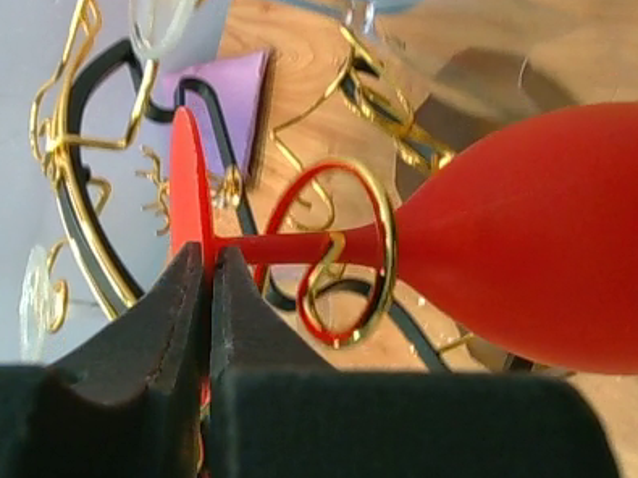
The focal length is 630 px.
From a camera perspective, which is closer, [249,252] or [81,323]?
[249,252]

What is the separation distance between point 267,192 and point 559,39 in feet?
1.17

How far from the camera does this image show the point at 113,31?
0.80 metres

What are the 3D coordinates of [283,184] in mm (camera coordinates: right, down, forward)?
(-38, -57, 659)

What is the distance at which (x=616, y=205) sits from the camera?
15.4cm

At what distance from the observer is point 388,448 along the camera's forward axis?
1.29 inches

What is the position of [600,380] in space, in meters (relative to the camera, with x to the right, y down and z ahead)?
(0.152, 0.076, 0.373)

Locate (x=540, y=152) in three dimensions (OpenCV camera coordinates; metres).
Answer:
(0.056, -0.022, 0.167)

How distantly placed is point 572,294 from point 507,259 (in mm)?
16

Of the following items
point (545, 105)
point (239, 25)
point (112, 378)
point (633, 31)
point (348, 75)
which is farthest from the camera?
point (239, 25)

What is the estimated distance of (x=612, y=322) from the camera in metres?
0.16

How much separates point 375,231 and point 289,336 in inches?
3.26

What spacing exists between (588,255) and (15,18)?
78.0cm

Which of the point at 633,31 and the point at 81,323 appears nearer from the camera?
the point at 633,31

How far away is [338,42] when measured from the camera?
1.977ft

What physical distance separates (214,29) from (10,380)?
2.954ft

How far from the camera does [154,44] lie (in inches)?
8.19

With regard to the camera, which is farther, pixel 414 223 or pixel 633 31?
pixel 633 31

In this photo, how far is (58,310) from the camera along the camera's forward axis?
0.33m

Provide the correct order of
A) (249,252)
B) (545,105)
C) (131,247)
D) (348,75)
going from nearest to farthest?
(249,252) → (545,105) → (348,75) → (131,247)

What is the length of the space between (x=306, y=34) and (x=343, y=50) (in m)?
0.08

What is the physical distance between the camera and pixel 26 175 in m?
0.81

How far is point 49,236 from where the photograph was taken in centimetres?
86.1
